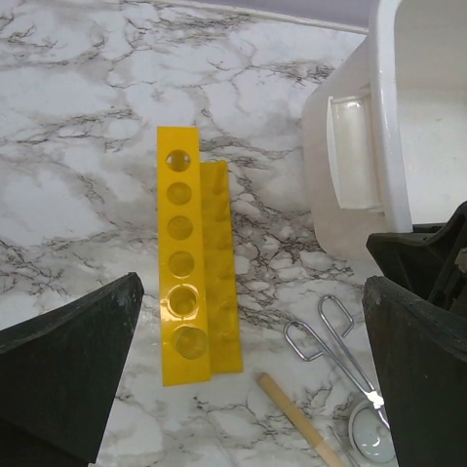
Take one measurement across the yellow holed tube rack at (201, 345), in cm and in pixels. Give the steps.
True size ≈ 22.5 cm
Edges: (190, 128), (203, 380)
Size in the image = √((203 − 190)² + (380 − 128)²) = 252 px
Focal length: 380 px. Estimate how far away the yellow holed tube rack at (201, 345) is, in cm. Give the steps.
Distance = focal length × true size ÷ size in the image = 380 × 22.5 ÷ 252 = 33.9 cm
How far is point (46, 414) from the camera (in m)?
0.09
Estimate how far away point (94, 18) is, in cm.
46.8
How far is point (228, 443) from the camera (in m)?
0.38
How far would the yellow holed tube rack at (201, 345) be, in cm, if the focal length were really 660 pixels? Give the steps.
Distance = focal length × true size ÷ size in the image = 660 × 22.5 ÷ 252 = 58.9 cm
